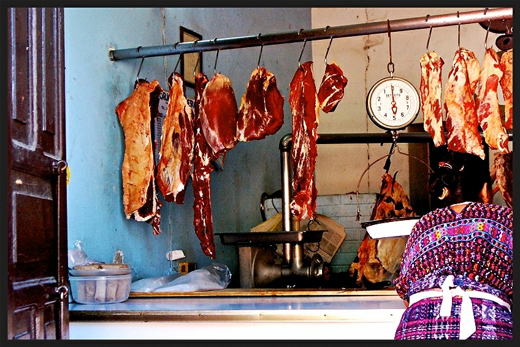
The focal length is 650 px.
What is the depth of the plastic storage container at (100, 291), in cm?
352.3
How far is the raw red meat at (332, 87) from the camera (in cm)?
416.0
